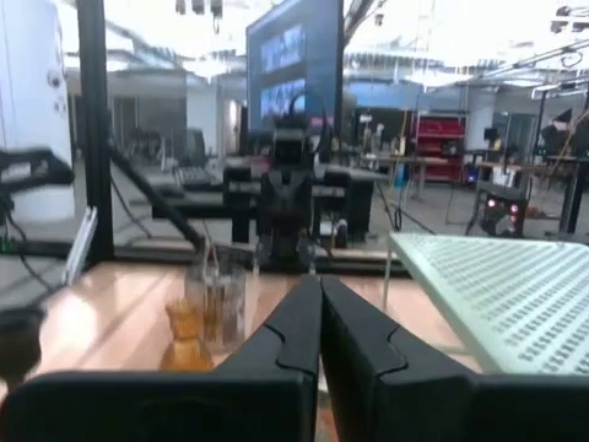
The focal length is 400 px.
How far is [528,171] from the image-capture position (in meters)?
3.888

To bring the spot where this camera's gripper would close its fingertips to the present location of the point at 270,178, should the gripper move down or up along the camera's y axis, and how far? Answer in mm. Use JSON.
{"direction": "up", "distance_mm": 80}

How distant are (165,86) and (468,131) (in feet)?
10.751

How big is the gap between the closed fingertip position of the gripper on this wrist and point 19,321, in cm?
16.7

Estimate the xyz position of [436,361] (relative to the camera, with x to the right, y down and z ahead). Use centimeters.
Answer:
(2.1, 2.1, 6.1)

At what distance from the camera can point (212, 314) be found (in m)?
0.467

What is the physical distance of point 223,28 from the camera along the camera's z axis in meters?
3.983

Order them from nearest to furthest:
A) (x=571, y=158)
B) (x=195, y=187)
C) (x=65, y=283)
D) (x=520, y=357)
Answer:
(x=520, y=357), (x=65, y=283), (x=195, y=187), (x=571, y=158)

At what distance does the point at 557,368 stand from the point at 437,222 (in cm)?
366.6

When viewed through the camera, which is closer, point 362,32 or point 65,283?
point 65,283

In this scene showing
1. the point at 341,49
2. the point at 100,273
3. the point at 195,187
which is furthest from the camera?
the point at 195,187

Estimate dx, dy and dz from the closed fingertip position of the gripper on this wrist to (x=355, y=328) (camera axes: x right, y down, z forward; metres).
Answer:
(0.004, 0.000, -0.037)

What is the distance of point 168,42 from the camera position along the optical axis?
12.788ft

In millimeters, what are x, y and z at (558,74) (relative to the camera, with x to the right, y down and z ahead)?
(2867, -1591, 4422)

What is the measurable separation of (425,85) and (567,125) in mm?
1423

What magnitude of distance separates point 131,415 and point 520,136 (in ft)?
17.045

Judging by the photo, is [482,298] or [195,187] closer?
[482,298]

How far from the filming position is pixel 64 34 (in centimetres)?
345.7

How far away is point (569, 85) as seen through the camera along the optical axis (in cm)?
437.7

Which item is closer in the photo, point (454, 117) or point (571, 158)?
point (571, 158)

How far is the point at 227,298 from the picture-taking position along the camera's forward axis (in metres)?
0.470

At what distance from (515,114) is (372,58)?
5.594 feet

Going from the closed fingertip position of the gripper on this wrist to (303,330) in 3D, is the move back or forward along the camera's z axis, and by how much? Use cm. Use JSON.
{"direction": "back", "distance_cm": 3.8}

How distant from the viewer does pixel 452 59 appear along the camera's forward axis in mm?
4415

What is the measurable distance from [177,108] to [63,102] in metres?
1.009

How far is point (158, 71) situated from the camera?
3.904 metres

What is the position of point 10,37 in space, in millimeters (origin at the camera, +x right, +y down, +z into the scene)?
(-2349, -1516, 3231)
